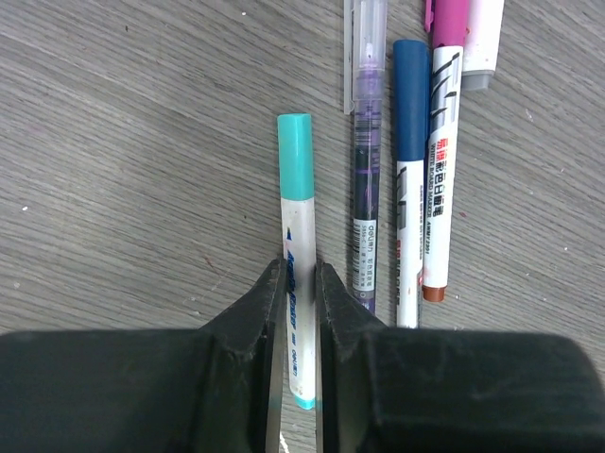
Side to side, the width of the blue cap near (295,141) is about 12 millimeters.
The camera sees the blue cap near (295,141) at a depth of 127 millimeters.
The distance from the camera to the blue-capped pen near (410,54) is 126 millimeters.
